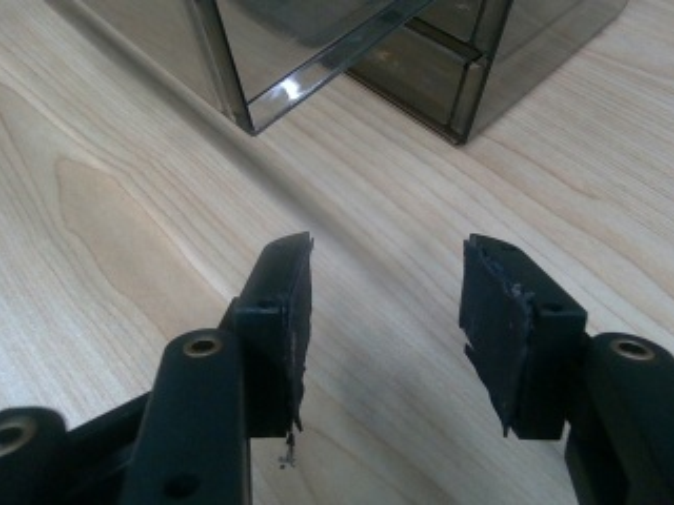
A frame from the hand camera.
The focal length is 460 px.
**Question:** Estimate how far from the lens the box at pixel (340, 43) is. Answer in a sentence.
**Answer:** The distance from the camera to the box at pixel (340, 43) is 0.09m.

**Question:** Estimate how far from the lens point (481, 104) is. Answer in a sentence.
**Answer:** The distance from the camera to point (481, 104) is 0.16m.

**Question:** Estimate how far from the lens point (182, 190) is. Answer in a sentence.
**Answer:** The distance from the camera to point (182, 190) is 0.16m.

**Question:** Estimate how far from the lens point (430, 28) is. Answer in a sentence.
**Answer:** The distance from the camera to point (430, 28) is 0.15m.

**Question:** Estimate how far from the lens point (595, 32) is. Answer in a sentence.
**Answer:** The distance from the camera to point (595, 32) is 0.21m.

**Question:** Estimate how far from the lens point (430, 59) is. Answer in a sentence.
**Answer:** The distance from the camera to point (430, 59) is 0.16m.

